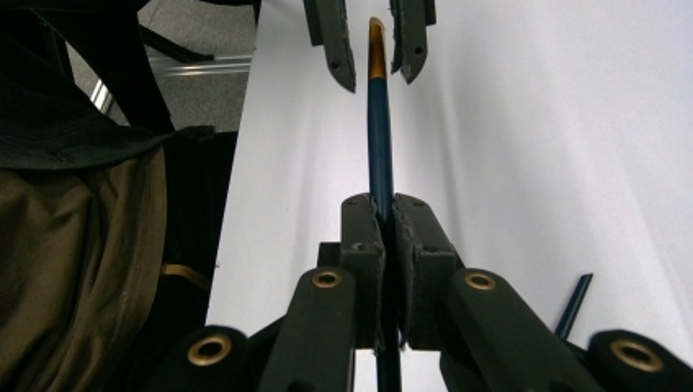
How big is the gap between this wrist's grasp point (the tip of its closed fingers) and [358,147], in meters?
0.158

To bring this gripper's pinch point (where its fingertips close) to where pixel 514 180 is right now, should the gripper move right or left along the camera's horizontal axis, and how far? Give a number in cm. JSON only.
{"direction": "right", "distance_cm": 10.4}

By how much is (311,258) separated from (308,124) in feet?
0.362

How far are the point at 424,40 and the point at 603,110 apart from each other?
207 mm

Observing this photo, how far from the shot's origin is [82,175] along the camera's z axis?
34.2cm

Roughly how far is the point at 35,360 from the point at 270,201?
0.702 ft

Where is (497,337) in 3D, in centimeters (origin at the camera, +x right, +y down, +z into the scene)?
(2.2, 2.1, 5.2)

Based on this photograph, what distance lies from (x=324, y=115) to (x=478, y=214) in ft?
0.455

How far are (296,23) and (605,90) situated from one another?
269 millimetres

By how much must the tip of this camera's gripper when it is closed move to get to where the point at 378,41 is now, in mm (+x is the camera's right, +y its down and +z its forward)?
(4, -70, 32)

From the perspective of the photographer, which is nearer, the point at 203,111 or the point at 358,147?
the point at 358,147

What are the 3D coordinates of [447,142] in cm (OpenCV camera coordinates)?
(7.4, -3.9, 25.9)

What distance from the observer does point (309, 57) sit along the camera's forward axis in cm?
31.5

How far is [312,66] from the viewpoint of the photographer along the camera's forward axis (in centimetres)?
31.0

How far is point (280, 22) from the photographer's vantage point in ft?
1.123

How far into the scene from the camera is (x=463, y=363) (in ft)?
0.209

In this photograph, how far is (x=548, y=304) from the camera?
200 millimetres

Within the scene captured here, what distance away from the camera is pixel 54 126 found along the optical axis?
1.203 ft

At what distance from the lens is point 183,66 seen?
4.080 ft

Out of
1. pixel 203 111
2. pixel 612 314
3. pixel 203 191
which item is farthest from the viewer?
pixel 203 111

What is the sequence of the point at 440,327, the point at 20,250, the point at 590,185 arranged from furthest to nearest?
the point at 20,250, the point at 590,185, the point at 440,327

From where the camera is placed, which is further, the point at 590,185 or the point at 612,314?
the point at 590,185

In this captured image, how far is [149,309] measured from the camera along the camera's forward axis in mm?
313

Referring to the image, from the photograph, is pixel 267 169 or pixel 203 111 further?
pixel 203 111

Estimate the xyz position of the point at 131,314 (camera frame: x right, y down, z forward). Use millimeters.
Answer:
(-183, 101, 301)

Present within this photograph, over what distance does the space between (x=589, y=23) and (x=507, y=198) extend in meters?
0.195

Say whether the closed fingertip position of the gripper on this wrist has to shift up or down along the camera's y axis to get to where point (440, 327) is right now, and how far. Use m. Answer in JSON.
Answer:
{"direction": "down", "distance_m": 0.020}
